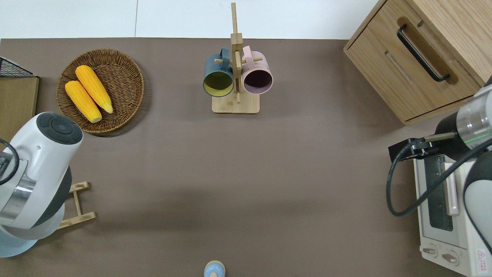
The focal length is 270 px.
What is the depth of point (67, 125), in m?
0.440
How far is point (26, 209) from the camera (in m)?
0.377
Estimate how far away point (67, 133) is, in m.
0.429
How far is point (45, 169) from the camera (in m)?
0.398
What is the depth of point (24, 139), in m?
0.408
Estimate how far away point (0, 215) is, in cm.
36.4
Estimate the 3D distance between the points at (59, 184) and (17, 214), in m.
0.061
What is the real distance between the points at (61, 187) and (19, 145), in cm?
9.0
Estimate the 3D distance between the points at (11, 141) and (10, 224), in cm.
13.5
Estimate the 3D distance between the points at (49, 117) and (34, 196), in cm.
12.2
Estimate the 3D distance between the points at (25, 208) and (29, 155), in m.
0.081
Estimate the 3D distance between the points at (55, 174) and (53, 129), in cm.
7.0
